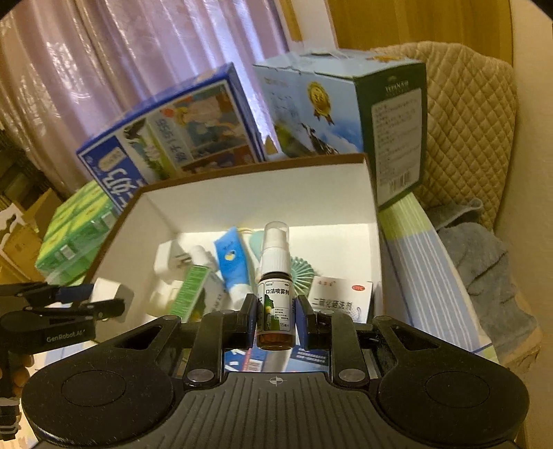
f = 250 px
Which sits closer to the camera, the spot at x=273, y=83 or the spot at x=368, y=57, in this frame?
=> the spot at x=368, y=57
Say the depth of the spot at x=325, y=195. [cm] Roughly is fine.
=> 32 centimetres
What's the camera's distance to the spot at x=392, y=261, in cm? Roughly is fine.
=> 30 centimetres
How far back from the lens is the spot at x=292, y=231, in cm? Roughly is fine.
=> 38 centimetres
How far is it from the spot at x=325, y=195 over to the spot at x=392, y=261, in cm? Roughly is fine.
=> 12 centimetres
